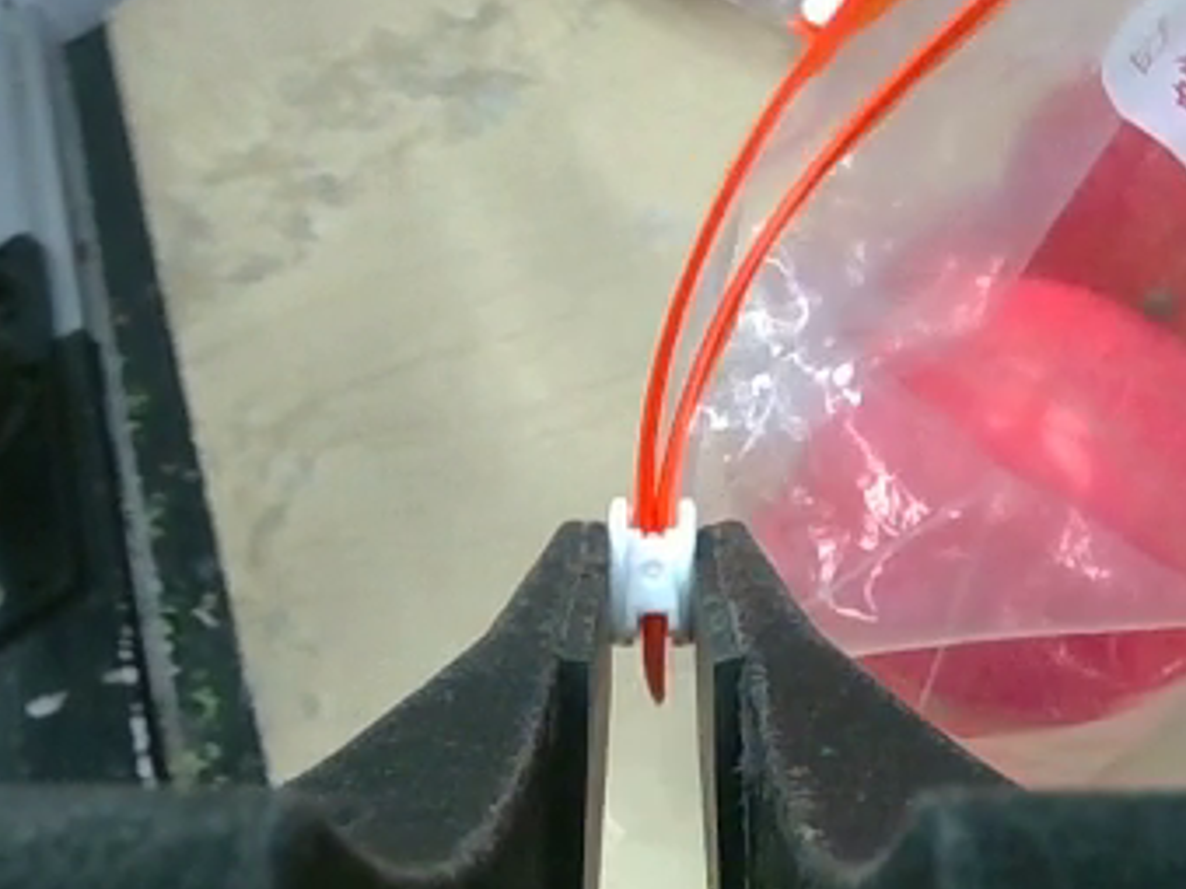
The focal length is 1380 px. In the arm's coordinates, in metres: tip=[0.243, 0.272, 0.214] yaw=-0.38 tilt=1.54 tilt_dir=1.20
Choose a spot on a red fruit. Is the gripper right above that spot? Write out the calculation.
Red fruit: pixel (1047, 488)
Spot straight below the gripper: (652, 549)
Gap right in the picture ≈ 0.040 m
Gap up in the picture ≈ 0.021 m
Picture right, in the arm's axes = (cos(yaw), sin(yaw)) = (cos(-0.38), sin(-0.38)) = (0.929, -0.371)
Picture up, in the arm's axes = (-sin(yaw), cos(yaw)) = (0.371, 0.929)
Move = gap right × picture right + gap up × picture up = 0.040 × (0.929, -0.371) + 0.021 × (0.371, 0.929) = (0.045, 0.005) m
New position = tip + move = (0.243, 0.272) + (0.045, 0.005) = (0.288, 0.277) m
Distance to move = √(0.045² + 0.005²) = 0.045 m
Lined up (within 0.02 m)? 0.045 ≥ 0.02, so no
